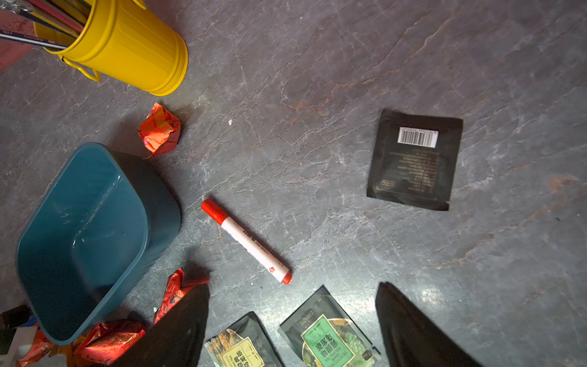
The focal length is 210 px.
If the image is split into two equal columns numbered 0 and 1 from the right, which holds the box located at 79,238, column 0 or column 1? column 1
Which way should the wrist camera pan, right or left, to push the box located at 79,238 out of the image soonest? right
